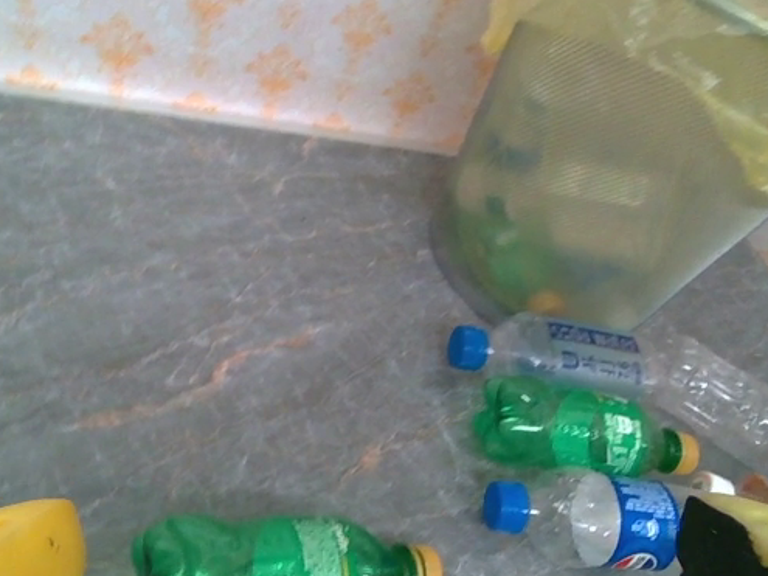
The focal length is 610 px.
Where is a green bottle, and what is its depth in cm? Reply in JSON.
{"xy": [536, 424], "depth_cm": 39.3}
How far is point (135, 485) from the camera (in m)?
0.340
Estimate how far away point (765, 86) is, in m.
0.307
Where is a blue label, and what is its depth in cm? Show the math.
Location: (649, 510)
Edge pixels: (640, 569), (646, 482)
Apparent size = √((646 - 640)² + (569 - 482)²) = 87 px
Actual size ≈ 5.1 cm
Distance = focal length × actual size / apparent size = 610 × 5.1 / 87 = 35.8 cm
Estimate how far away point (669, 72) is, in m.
0.317
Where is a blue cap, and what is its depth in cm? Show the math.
Location: (508, 499)
Edge pixels: (506, 482), (506, 531)
Apparent size = 531 - 482 = 49 px
Actual size ≈ 2.9 cm
Distance = focal length × actual size / apparent size = 610 × 2.9 / 49 = 36.1 cm
